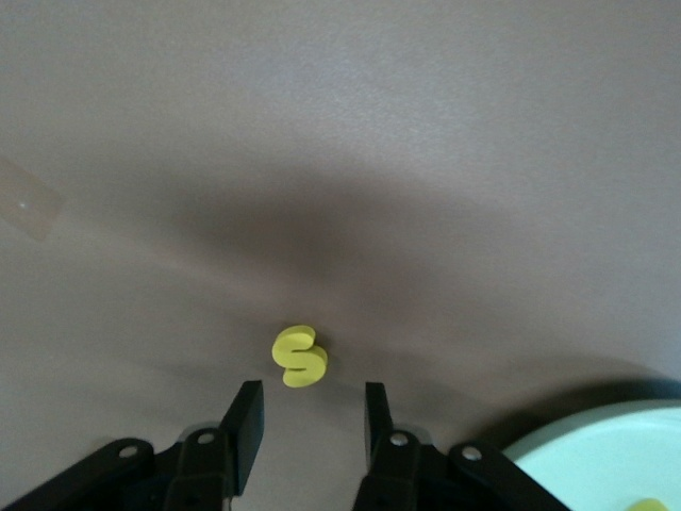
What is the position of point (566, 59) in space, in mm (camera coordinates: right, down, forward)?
(82, -73, 150)

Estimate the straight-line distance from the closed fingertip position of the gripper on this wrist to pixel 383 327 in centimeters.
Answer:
4.3

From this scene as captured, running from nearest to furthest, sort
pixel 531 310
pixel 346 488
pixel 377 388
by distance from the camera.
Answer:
pixel 377 388 < pixel 531 310 < pixel 346 488

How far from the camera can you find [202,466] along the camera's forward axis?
0.103m

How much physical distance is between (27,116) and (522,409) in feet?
0.783

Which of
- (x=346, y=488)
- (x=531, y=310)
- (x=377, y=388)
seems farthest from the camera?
(x=346, y=488)

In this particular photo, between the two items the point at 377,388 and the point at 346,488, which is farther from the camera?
the point at 346,488

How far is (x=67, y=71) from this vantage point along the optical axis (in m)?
0.153

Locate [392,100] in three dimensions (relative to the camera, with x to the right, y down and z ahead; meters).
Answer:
(0.018, -0.059, 0.155)

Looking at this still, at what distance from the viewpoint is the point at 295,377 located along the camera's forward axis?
0.177 metres

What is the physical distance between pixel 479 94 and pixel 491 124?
1.2 centimetres

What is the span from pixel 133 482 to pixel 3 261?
126 mm

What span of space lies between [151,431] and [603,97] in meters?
0.237

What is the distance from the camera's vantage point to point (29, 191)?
0.164m

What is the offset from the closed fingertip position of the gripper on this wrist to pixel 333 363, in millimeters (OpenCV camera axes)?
(7, -13, 17)

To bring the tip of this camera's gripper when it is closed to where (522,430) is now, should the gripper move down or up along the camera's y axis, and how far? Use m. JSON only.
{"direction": "down", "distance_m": 0.020}

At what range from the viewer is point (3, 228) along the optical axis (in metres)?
0.168

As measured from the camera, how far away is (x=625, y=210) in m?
0.163

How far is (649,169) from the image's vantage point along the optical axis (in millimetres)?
159

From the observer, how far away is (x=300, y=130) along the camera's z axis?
6.20 inches

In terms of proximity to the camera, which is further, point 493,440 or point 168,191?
point 493,440

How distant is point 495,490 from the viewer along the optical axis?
0.094 metres

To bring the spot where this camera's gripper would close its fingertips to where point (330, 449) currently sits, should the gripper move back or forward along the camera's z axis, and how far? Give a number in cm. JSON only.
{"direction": "forward", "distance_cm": 2.7}

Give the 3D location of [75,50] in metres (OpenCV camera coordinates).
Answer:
(-0.100, -0.077, 0.152)

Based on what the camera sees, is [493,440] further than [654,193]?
Yes

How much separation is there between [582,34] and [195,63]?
0.142 meters
